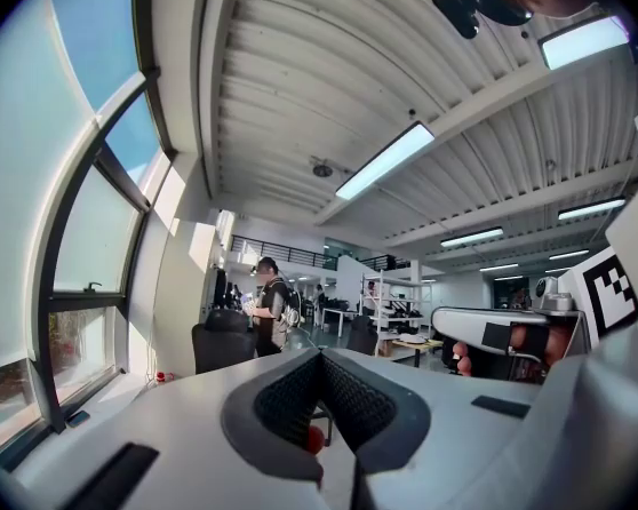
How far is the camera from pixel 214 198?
2370mm

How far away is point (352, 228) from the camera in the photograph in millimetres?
3403

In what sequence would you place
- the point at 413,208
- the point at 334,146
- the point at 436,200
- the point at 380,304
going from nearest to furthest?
the point at 334,146
the point at 436,200
the point at 413,208
the point at 380,304

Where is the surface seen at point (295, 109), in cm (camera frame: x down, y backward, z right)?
(-125.0, -122.7, -19.3)

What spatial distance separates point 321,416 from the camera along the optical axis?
50.52 inches

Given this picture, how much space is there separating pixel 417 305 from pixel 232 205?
4.614 m

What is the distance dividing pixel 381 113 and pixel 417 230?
246.2 centimetres

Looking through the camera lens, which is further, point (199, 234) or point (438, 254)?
point (438, 254)

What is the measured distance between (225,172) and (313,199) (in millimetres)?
1332

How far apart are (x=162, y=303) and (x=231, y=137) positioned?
1.727 meters

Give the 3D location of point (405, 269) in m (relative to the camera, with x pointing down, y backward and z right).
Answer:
(0.363, -4.286, 2.284)

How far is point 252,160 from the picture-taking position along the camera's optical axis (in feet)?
6.126

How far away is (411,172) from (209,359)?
8.719ft

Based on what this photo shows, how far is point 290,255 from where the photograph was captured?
4.344 meters

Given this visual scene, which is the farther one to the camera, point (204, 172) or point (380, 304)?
point (380, 304)

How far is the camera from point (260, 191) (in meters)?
2.499

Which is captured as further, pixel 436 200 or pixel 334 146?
pixel 436 200

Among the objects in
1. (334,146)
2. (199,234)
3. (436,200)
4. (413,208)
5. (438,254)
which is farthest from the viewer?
(438,254)

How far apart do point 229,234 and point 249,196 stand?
1.960 metres

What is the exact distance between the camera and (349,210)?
9.244 ft

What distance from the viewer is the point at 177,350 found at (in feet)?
3.446

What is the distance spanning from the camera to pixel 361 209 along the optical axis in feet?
8.955

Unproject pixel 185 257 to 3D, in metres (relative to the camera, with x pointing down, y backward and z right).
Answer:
(0.013, -1.247, -1.130)
